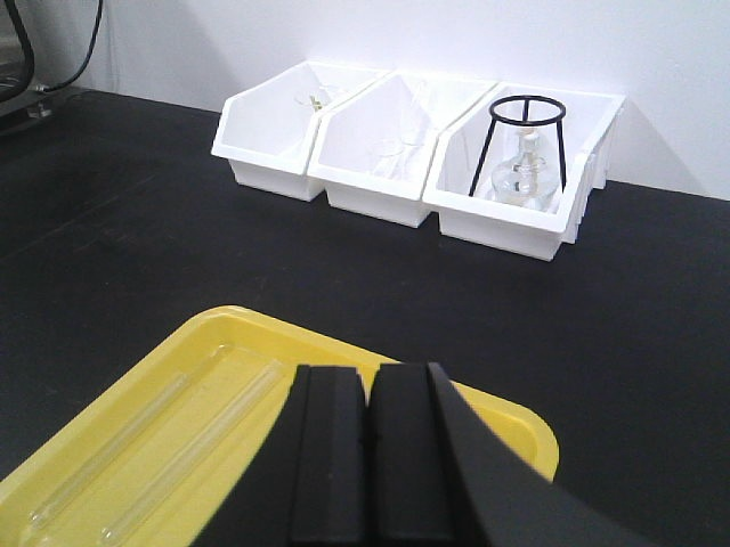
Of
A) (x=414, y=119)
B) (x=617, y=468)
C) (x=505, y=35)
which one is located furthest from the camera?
(x=414, y=119)

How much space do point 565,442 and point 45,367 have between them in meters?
0.46

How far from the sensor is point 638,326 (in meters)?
0.51

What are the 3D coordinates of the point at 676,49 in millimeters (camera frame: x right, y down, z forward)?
(344, -224, 621)

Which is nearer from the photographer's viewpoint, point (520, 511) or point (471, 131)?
point (520, 511)

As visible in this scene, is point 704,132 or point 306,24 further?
point 306,24

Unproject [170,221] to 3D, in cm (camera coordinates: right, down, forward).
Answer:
(-24.7, -4.1, 72.7)

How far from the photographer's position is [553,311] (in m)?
0.53

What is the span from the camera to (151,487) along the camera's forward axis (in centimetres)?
41.1

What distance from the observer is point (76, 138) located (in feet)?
3.24

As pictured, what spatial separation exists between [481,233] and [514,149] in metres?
0.11

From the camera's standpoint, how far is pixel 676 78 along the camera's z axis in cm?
63.6

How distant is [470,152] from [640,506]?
0.40m

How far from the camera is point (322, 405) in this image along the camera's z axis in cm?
10.4

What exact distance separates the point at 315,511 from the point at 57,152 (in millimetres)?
1024

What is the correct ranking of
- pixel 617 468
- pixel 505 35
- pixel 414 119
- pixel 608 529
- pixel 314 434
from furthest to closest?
pixel 414 119 → pixel 505 35 → pixel 617 468 → pixel 314 434 → pixel 608 529

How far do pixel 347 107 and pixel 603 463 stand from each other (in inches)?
19.49

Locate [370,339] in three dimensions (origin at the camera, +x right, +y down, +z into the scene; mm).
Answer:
(7, 79, 519)

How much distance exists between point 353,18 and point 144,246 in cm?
42.8

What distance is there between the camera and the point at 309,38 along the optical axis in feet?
2.82

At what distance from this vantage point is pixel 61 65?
3.941 feet

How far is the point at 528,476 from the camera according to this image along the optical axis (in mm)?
81
